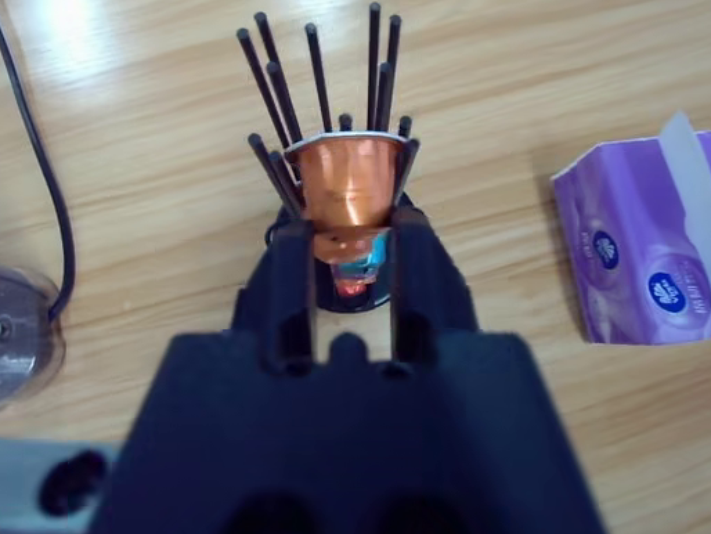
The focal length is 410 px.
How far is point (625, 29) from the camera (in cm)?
34.4
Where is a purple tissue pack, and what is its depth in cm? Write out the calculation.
Location: (666, 241)
Opposite edges: (650, 139), (692, 341)
Span in pixels = sqrt((692 - 650)^2 + (341 - 139)^2) = 206 px
Real span: about 11.8 cm
Depth = focal length * real span / span in pixels = 410 * 11.8 / 206 = 23.5 cm
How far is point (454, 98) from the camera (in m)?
0.332
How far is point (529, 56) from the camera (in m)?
0.339
